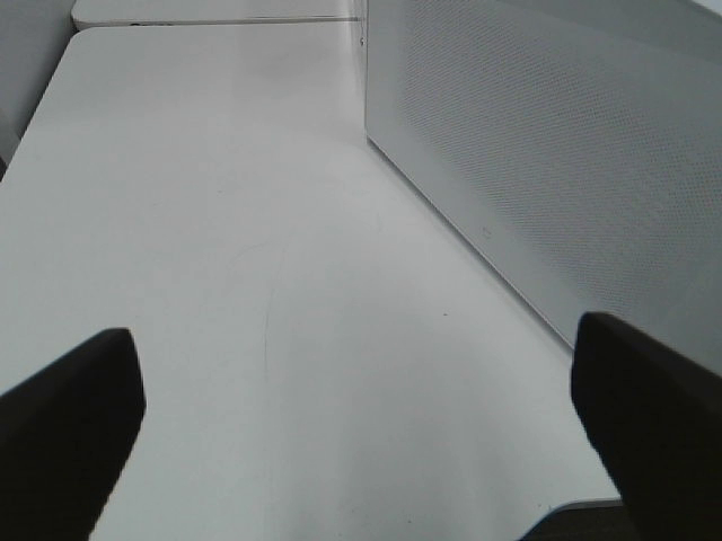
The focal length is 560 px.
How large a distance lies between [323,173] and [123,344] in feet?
1.373

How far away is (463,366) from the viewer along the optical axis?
39.3 centimetres

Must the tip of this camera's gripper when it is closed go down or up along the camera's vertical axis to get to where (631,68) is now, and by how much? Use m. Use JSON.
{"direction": "up", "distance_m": 0.115}

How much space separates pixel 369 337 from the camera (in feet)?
1.338

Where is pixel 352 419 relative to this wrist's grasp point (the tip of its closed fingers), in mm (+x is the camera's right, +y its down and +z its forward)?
(-4, 83, 248)

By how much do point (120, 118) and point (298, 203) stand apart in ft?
0.733

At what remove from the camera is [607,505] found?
13.20 inches

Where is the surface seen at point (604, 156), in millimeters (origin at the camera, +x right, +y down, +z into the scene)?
(130, -48, 298)

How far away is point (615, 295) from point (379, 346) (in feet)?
0.525

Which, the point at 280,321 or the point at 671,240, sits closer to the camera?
the point at 671,240

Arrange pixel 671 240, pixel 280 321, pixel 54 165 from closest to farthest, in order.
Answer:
1. pixel 671 240
2. pixel 280 321
3. pixel 54 165

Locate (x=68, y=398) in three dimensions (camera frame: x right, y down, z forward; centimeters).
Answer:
(-4.7, 2.5, 9.1)

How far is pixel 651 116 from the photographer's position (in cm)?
26.4

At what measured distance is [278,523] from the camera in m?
0.329

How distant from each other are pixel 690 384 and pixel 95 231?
1.555ft

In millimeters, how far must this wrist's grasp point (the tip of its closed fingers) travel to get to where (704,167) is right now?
212

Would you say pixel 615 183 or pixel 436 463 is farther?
pixel 436 463

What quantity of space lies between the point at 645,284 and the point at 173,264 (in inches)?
13.33

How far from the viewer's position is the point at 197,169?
0.523 metres

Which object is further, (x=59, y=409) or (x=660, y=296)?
(x=660, y=296)

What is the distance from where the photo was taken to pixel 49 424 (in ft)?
0.281

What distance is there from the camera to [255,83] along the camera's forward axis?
0.611m

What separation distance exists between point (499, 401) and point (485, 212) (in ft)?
0.448

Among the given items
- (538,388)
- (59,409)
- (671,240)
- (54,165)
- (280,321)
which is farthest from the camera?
(54,165)

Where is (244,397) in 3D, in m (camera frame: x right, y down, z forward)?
(-0.078, 0.103, 0.379)

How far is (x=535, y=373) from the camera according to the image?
1.277ft

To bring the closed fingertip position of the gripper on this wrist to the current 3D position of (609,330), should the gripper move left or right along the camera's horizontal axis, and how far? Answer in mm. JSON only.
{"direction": "right", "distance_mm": 49}
